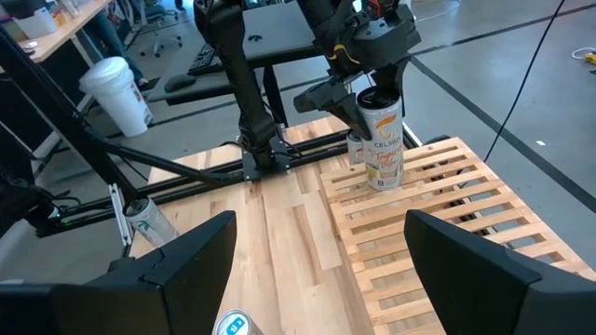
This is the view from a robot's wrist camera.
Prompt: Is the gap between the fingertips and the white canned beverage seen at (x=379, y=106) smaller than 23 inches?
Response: yes

